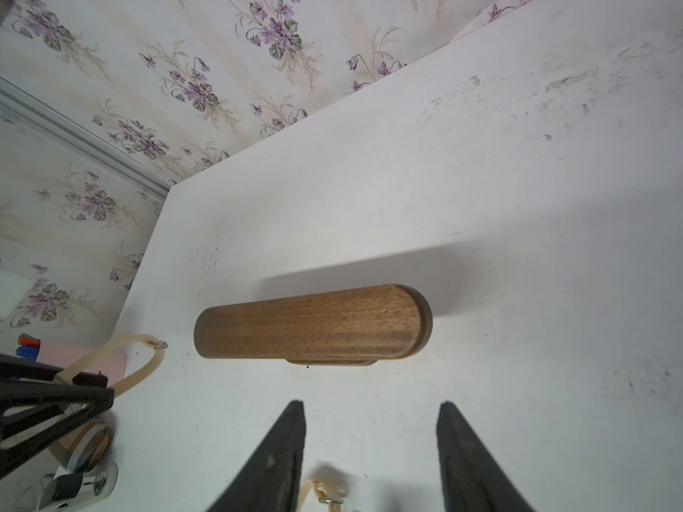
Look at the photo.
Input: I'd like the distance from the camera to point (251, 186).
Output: ~563 millimetres
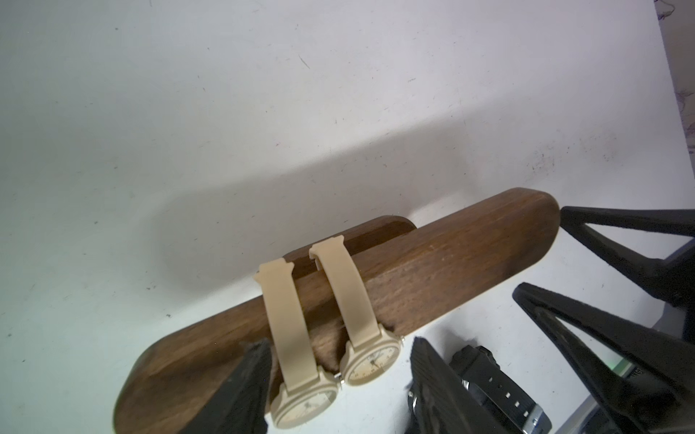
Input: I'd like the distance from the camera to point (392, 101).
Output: ~213 millimetres
